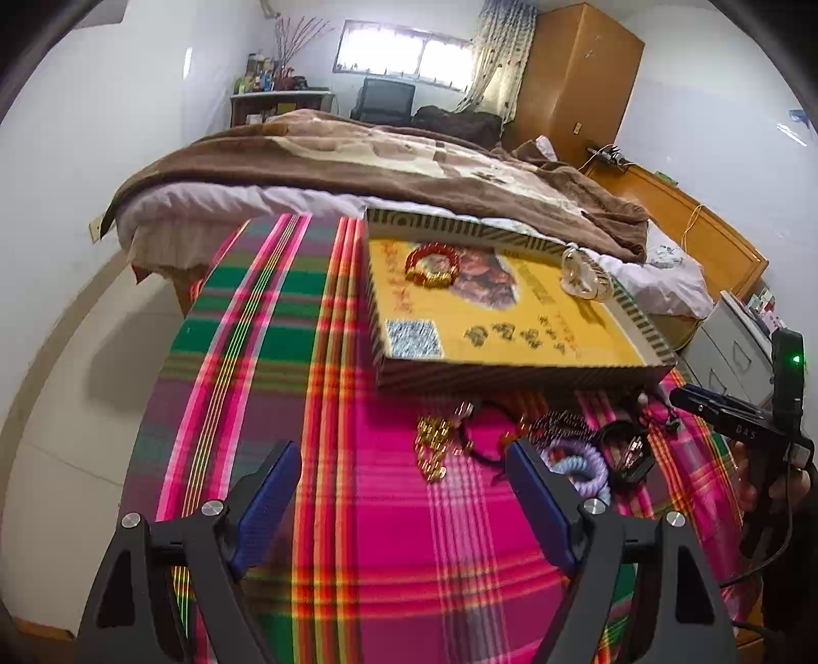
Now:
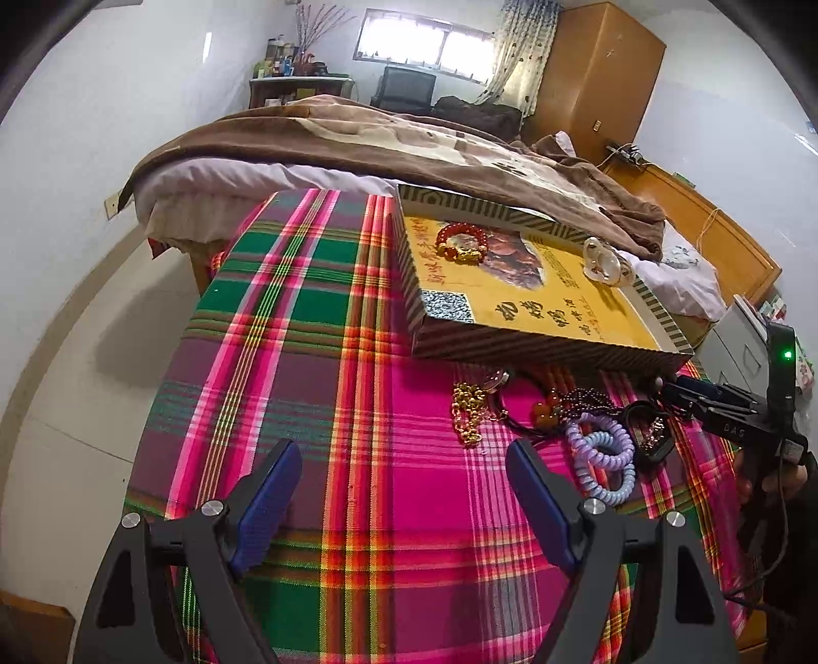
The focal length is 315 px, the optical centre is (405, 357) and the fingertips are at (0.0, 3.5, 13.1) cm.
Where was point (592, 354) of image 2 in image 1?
[567, 376]
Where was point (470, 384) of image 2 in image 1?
[434, 418]
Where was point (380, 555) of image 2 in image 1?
[345, 589]
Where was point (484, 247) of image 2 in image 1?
[455, 268]
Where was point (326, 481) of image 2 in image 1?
[294, 520]
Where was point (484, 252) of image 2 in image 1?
[455, 273]
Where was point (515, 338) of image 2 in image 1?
[482, 369]
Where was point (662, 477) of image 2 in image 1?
[642, 496]
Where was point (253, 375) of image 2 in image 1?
[223, 416]
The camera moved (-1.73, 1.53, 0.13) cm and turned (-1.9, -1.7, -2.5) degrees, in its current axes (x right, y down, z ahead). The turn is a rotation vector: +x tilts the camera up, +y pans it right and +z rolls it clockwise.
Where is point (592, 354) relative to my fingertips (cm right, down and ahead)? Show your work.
Match in image 1: (567, 376)
Lens distortion: too large to triangulate
Depth ≈ 20.9 cm
Right of the camera ≈ 14.2 cm
Down from the camera ≈ -0.2 cm
Offset = (right, down, depth) - fingertips = (14.2, -0.2, 20.9) - (0.0, 3.5, 13.1) = (14.2, -3.7, 7.8) cm
Between the fingers? no
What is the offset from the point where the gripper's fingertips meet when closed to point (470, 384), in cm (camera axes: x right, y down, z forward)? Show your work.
Match in image 1: (434, 418)
Lens distortion: small
Without the rotation = (434, 418) rotated by (1.9, 1.7, 2.5) degrees = (441, 409)
Shift in x = 441 - 470 = -29 px
Pixels from centre = 441 - 405 = 36 px
Depth = (focal length · move right - pixels from centre · move ahead) / shift = (315 · (-1.73) - 36 · 0.13) / (-29) = (-544.95 - 4.68) / (-29) = -549.63 / (-29) = 19.0 cm
Right of the camera = (x - centre x) · depth / focal length = (470 - 405) · 19.0 / 315 = 3.9 cm
Down from the camera = (y - centre y) · depth / focal length = (384 - 357) · 19.0 / 315 = 1.6 cm
Offset = (right, down, depth) - fingertips = (3.9, 1.6, 19.0) - (0.0, 3.5, 13.1) = (3.9, -1.9, 5.9) cm
Between the fingers? no
